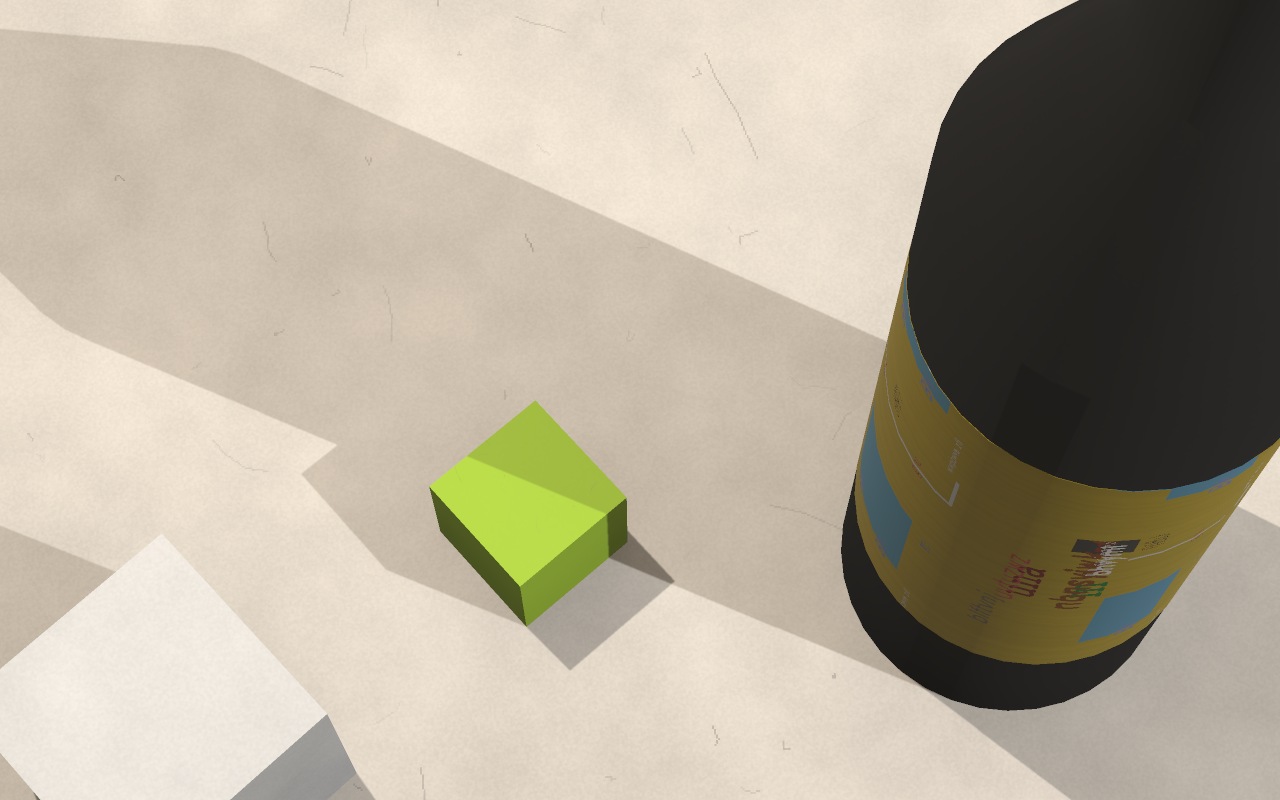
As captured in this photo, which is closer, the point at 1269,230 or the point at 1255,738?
the point at 1269,230

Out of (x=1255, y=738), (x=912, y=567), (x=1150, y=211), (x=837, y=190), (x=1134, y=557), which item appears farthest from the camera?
(x=837, y=190)

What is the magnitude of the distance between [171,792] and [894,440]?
0.538ft

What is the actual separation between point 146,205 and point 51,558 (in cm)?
9.4

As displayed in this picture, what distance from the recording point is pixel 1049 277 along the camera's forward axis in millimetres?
362

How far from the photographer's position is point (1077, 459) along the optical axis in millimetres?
395

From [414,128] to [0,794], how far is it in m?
0.193

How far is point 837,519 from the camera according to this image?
22.07 inches

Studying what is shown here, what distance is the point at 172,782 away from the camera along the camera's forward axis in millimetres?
482

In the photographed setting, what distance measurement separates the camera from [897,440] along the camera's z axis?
0.453m

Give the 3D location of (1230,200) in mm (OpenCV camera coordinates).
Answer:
(85, -29, 340)

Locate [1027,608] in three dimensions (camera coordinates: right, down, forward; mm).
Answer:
(77, 42, 471)

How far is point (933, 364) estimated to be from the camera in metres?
0.409

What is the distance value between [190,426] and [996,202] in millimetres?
264

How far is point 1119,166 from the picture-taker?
0.343 meters

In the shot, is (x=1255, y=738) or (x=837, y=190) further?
(x=837, y=190)

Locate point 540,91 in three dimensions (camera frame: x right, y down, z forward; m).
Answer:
(-0.025, -0.079, 0.604)

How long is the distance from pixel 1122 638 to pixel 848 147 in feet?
0.516

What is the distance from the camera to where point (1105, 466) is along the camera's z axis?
1.295 ft

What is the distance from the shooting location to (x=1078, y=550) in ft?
1.427

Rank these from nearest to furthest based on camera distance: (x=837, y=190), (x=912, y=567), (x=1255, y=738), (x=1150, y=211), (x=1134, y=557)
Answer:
1. (x=1150, y=211)
2. (x=1134, y=557)
3. (x=912, y=567)
4. (x=1255, y=738)
5. (x=837, y=190)

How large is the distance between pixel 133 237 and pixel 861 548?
0.662 ft

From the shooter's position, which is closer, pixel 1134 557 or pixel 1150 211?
pixel 1150 211
